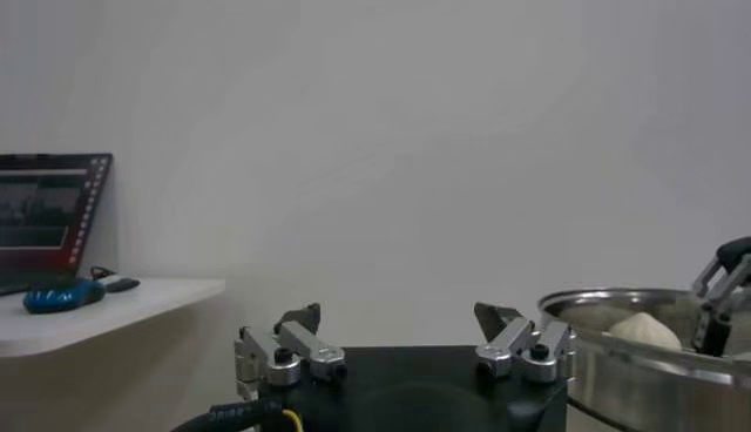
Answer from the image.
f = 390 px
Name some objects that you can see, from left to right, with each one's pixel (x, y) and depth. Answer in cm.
- laptop: [48, 203], 69.8 cm
- blue computer mouse: [80, 292], 45.9 cm
- stainless steel pot: [627, 385], 29.7 cm

